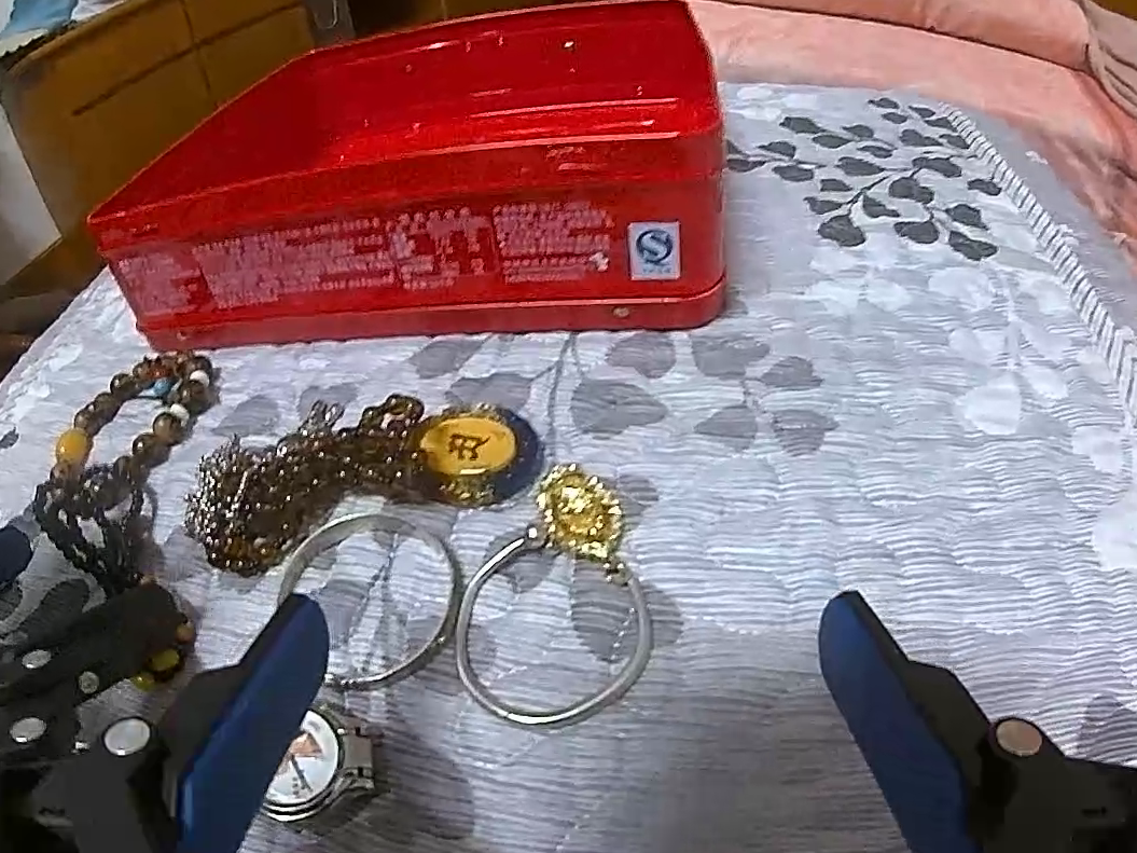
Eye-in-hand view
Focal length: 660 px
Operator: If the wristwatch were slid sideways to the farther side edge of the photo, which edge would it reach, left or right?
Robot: right
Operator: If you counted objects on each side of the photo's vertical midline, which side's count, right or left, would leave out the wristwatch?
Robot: right
